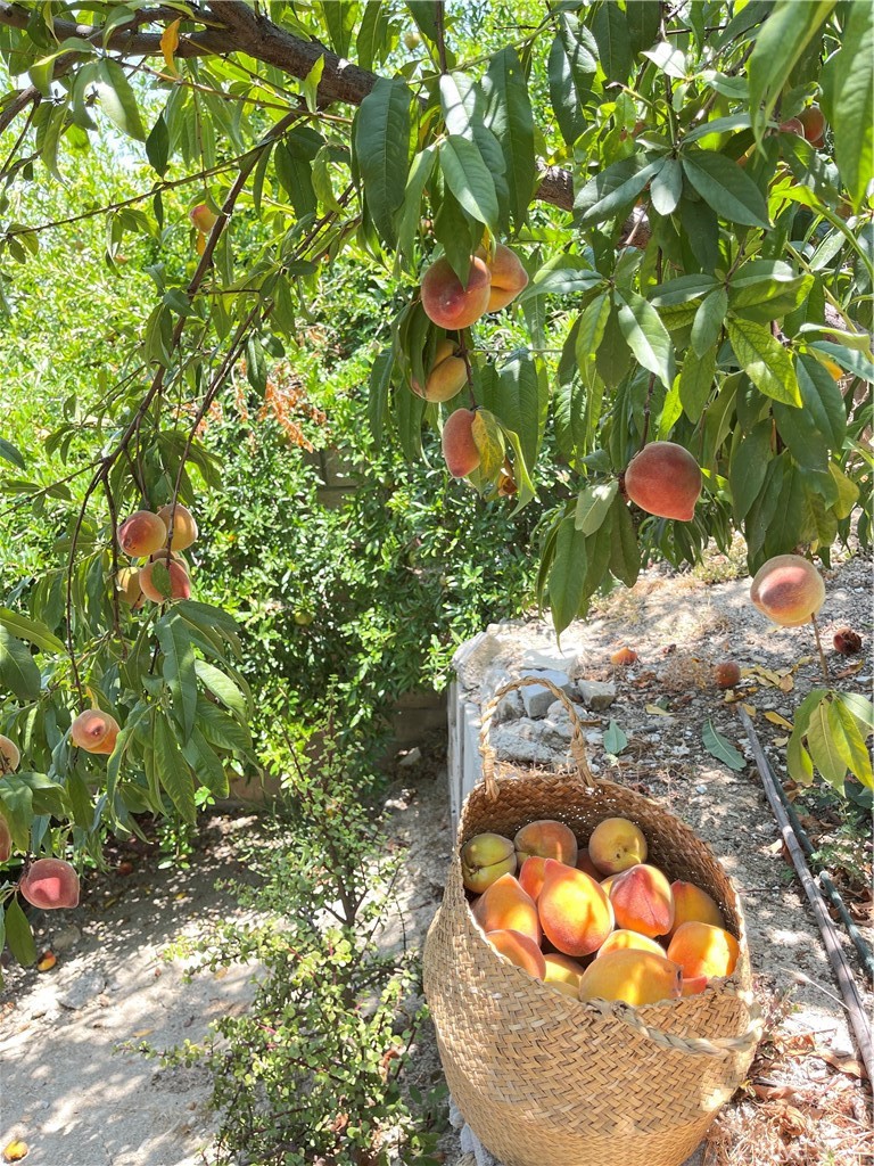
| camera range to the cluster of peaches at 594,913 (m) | 1.198 |
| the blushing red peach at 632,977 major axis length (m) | 0.085 |
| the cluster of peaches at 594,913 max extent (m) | 0.263 |
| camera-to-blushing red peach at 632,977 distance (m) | 1.125 |
